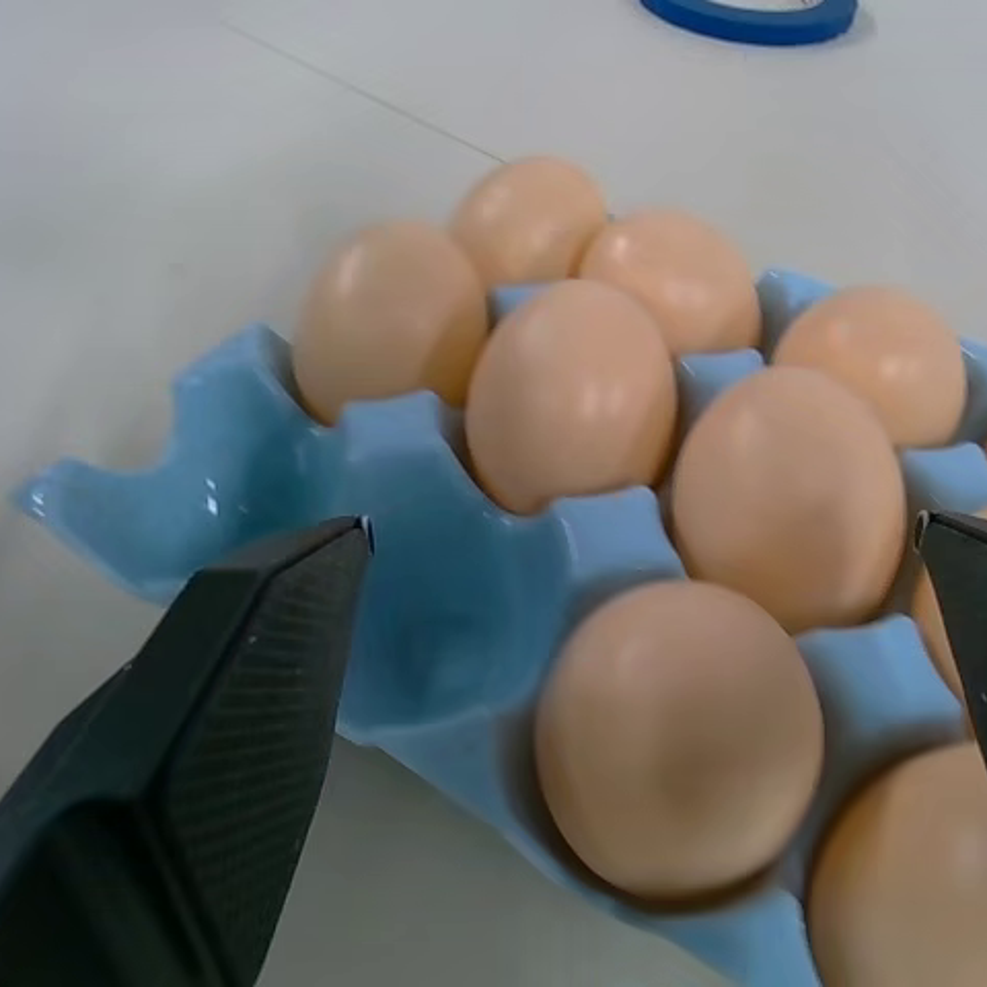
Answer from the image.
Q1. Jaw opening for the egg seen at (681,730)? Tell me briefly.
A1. My estimate is 4.0 cm.

